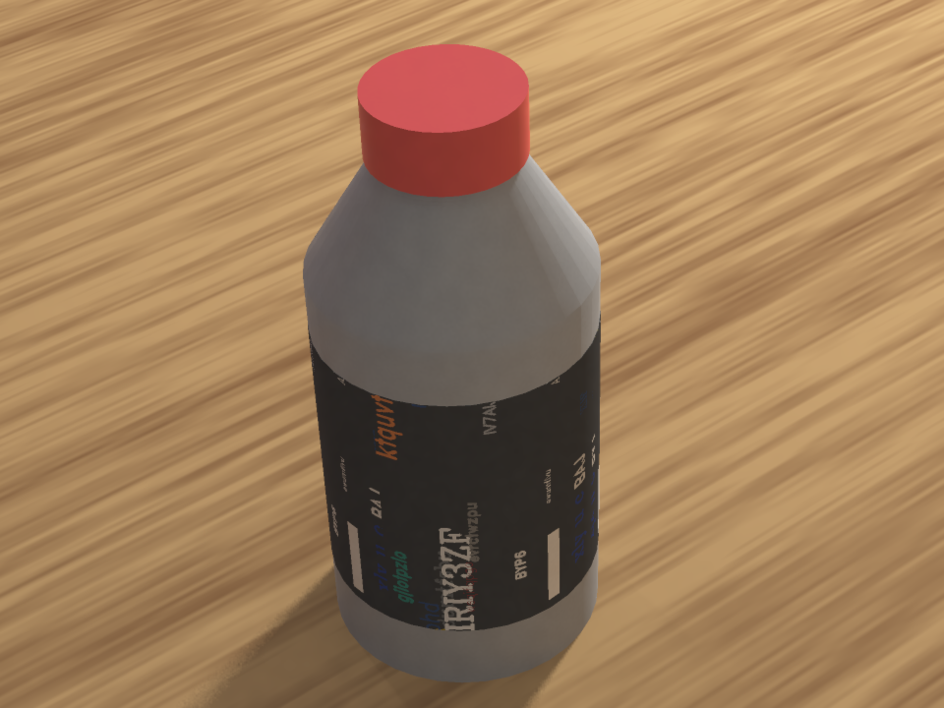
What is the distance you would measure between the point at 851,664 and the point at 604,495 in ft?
0.231

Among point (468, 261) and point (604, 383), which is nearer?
point (468, 261)

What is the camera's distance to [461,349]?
0.346 meters

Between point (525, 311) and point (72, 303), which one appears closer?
point (525, 311)

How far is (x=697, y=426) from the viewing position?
458 millimetres

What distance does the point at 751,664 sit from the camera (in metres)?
0.400

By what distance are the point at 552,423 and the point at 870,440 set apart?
0.383 feet

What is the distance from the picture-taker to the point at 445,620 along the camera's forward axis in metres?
0.387

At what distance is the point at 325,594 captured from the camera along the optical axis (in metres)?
0.419

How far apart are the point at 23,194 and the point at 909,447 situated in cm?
25.1

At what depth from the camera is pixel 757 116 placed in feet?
1.848

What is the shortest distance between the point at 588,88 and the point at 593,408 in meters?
0.220

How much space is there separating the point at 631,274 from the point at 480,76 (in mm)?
166

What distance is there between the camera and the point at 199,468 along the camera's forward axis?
452 mm

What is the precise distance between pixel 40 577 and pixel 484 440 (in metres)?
0.121

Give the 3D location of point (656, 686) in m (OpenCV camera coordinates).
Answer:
(0.037, 0.067, 0.396)

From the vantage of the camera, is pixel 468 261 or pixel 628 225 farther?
pixel 628 225

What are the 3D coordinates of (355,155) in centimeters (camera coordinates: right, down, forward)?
(-3.3, -5.6, 55.4)

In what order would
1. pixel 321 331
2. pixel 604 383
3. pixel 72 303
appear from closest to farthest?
pixel 321 331, pixel 604 383, pixel 72 303

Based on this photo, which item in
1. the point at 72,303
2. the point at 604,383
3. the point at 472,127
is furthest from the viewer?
the point at 72,303

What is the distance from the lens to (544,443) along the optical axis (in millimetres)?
366

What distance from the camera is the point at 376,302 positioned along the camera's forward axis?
0.348 meters

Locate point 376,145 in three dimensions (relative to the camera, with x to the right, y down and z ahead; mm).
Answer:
(-17, -36, 341)
